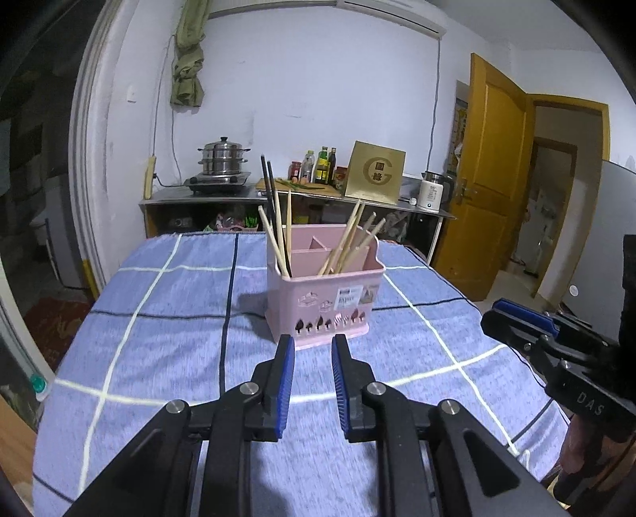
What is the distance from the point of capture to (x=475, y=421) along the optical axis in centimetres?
5.5

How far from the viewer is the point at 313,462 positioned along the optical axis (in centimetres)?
18.7

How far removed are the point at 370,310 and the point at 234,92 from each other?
1647 mm

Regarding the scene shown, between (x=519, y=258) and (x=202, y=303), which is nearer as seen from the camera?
(x=202, y=303)

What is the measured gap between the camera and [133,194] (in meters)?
0.937

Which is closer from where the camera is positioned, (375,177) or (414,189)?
(375,177)

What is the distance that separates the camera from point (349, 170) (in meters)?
1.197

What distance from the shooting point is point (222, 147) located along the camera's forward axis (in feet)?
3.666

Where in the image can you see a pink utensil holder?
[324,294]

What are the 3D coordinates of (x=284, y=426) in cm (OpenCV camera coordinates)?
(-1.1, 5.3, 7.5)

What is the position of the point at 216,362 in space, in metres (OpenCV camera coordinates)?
(-0.122, 0.105, 0.274)

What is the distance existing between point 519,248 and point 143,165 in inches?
168.00

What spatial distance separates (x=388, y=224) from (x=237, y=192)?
98.7 centimetres

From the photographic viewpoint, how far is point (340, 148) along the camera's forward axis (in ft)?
4.874

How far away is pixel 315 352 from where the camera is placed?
1.034ft

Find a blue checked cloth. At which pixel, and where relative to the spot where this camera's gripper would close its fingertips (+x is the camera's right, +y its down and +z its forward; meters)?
[167,318], offset (-0.230, 0.027, 0.196)

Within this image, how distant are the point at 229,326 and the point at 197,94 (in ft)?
5.339

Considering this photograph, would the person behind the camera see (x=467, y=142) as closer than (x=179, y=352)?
No

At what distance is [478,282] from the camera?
5.773ft
